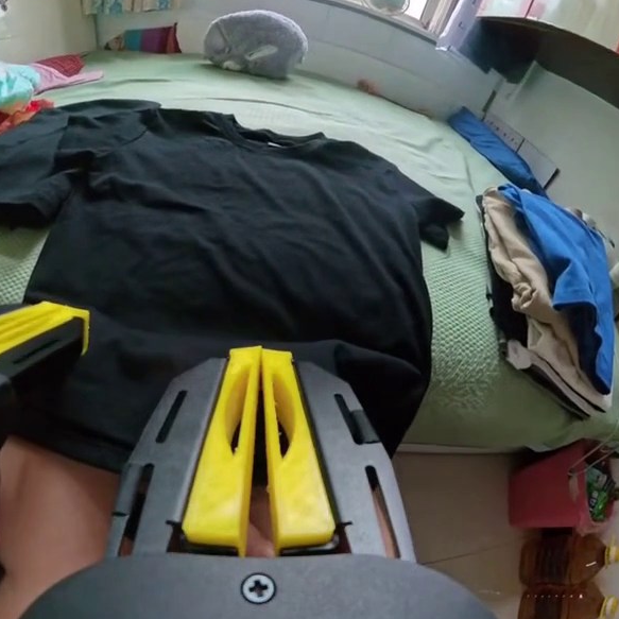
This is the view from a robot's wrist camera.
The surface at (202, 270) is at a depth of 29cm.
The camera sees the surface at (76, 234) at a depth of 28cm.
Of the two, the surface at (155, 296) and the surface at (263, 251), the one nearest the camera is the surface at (155, 296).
